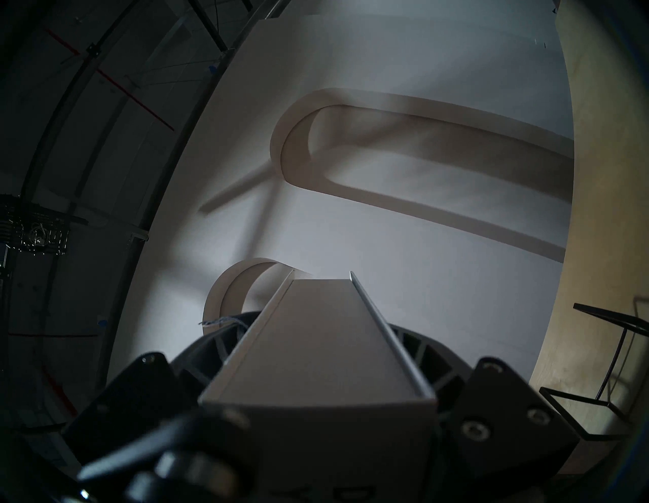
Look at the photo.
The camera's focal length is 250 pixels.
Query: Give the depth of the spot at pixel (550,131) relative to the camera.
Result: about 1.2 meters
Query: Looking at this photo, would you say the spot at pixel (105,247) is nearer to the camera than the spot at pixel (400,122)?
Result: no
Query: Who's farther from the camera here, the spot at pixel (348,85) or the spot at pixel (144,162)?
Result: the spot at pixel (144,162)
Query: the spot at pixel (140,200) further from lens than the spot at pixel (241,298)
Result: yes
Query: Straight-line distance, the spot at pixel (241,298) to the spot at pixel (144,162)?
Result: about 3.0 meters
